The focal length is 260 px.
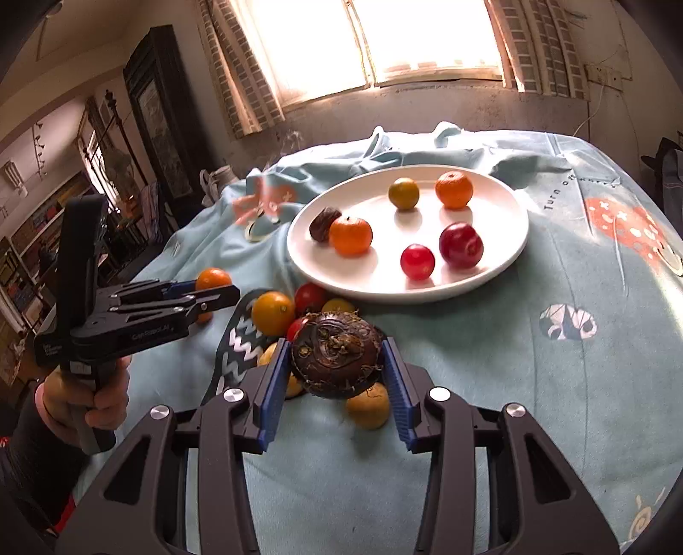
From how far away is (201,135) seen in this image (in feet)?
4.342

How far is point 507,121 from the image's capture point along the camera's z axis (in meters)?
0.730

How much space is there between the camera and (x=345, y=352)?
106 mm

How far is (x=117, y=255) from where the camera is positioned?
2689 millimetres

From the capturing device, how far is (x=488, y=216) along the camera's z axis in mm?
252

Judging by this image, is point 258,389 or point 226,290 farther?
point 226,290

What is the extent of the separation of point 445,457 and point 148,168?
90.24 inches

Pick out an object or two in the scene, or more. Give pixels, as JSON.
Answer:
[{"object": "dark brown water chestnut", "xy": [337, 357]}]

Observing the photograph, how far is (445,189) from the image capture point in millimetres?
271

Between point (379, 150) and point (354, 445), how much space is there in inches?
20.17

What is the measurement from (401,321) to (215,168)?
172.8 centimetres

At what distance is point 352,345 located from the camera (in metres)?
0.107

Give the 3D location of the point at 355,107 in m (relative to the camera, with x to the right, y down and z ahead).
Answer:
(0.075, -0.746, 0.968)

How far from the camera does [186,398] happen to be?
0.630ft

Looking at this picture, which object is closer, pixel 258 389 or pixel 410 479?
pixel 258 389

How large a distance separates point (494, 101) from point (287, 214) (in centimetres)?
94.9

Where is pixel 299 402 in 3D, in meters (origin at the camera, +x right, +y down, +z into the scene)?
(-0.027, 0.088, 0.170)

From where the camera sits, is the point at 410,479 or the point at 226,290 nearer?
the point at 410,479
